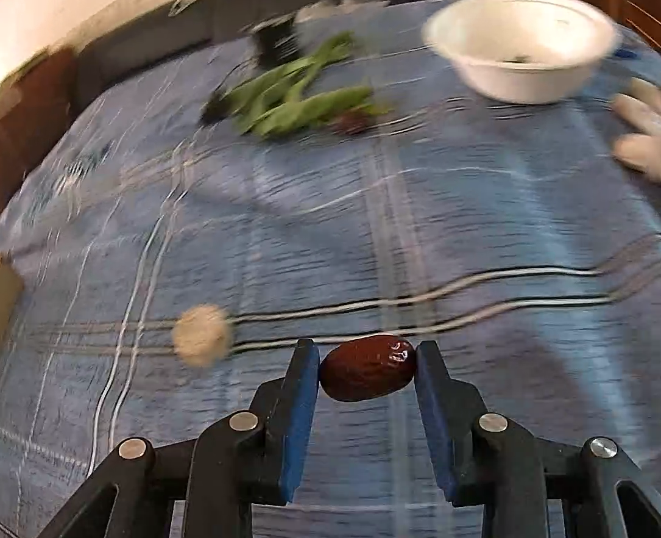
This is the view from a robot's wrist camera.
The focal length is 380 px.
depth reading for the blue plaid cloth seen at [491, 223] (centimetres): 16.9
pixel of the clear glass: no clear glass visible
